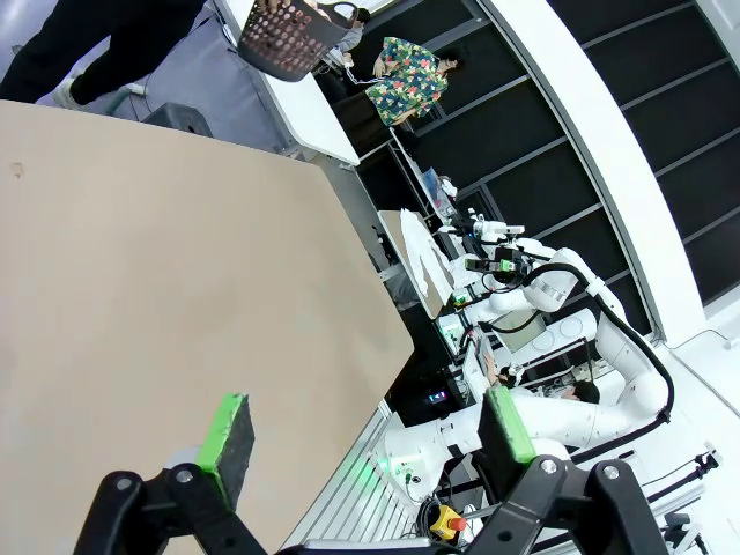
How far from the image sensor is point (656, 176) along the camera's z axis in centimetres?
378.3

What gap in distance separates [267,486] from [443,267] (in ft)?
7.94

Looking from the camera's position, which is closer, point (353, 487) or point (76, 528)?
point (76, 528)

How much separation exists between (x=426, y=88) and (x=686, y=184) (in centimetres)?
325.8

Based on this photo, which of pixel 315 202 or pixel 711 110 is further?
pixel 711 110

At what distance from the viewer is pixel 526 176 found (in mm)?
4383

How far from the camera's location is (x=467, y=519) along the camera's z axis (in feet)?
3.52

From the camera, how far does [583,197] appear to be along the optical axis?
13.913 ft

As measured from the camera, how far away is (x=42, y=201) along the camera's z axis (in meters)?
0.33

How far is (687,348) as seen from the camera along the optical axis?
3.73 meters

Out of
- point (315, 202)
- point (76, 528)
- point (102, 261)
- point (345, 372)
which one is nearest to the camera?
point (76, 528)

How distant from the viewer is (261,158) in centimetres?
85.0

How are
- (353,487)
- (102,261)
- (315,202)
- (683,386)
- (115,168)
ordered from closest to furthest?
(102,261)
(115,168)
(353,487)
(315,202)
(683,386)

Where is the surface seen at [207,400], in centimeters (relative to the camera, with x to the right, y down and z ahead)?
(-18.3, 13.1, 43.8)

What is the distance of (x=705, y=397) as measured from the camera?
283.0 centimetres

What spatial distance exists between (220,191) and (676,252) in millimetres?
4947

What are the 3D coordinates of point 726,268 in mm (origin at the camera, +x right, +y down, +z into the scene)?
(4255, -184, 3703)

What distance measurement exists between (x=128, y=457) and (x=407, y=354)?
84.7 cm

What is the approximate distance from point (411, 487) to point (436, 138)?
4.26 meters

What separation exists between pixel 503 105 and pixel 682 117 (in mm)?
2147

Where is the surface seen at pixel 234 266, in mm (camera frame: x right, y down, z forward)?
(-201, -26, 602)

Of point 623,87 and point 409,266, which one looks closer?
point 409,266

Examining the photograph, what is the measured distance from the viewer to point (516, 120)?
4.25 metres
